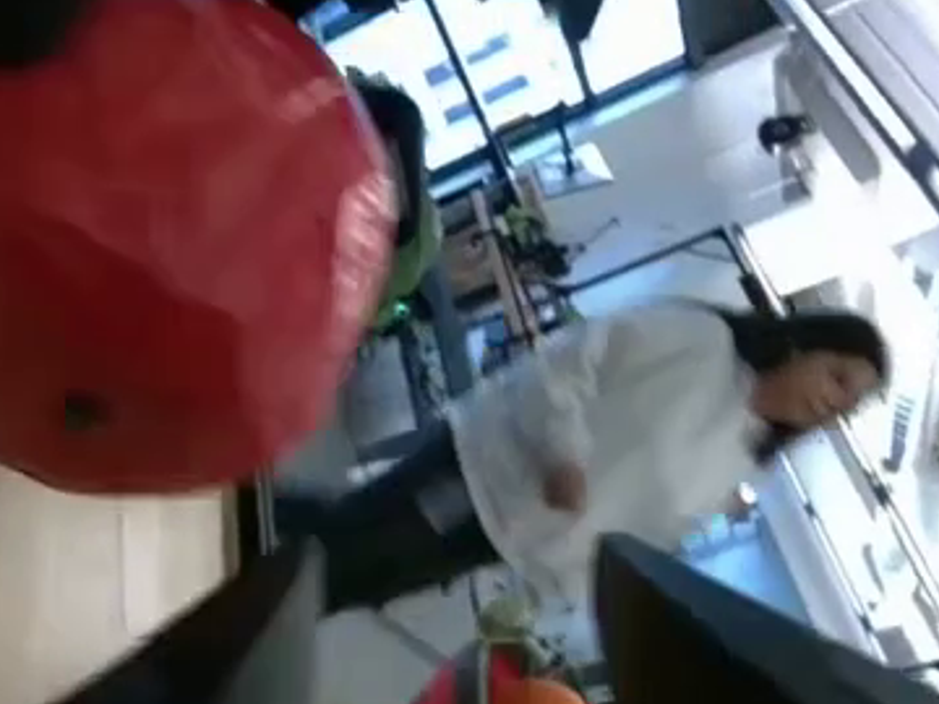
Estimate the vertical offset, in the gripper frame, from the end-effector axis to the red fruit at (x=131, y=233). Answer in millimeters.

The up/down offset of the red fruit at (x=131, y=233) from the tool axis, in gripper coordinates, is 42 mm up.

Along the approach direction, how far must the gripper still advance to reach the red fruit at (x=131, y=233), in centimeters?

The red fruit at (x=131, y=233) is 1.4 cm ahead.

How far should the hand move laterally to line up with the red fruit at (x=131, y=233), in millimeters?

44 mm left to line up with the red fruit at (x=131, y=233).

